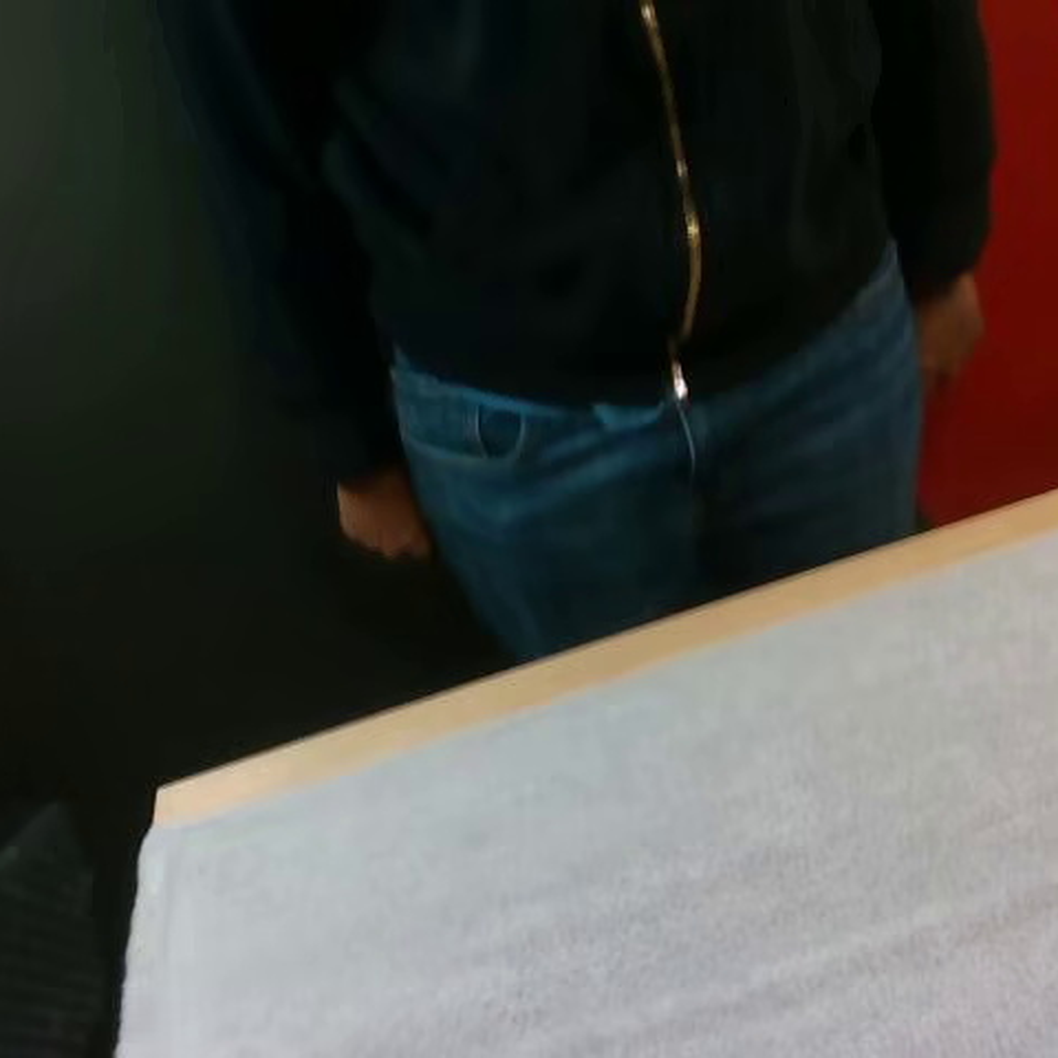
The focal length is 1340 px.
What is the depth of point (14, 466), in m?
1.139
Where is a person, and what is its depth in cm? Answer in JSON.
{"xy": [657, 333], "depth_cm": 86.8}
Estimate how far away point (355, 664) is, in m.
1.244
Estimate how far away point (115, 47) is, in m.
0.996
